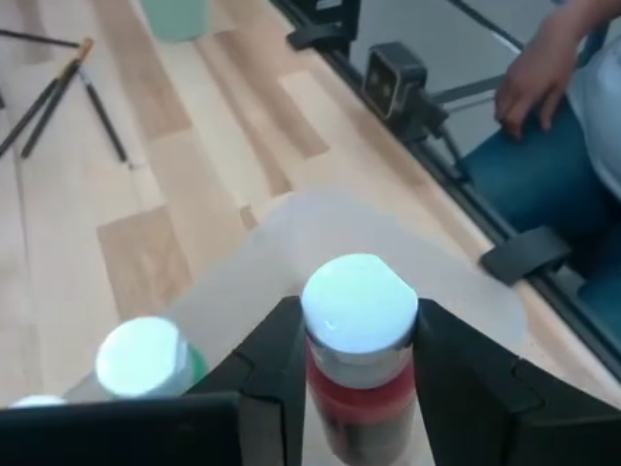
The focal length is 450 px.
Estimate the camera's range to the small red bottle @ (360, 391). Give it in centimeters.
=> 10.9 centimeters
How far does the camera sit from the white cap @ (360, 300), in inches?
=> 4.1 inches
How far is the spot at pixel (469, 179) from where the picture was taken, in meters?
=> 0.333 meters
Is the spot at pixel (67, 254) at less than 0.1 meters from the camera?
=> no
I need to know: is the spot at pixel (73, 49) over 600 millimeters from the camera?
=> no
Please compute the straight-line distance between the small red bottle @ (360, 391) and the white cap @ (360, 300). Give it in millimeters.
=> 24 millimeters
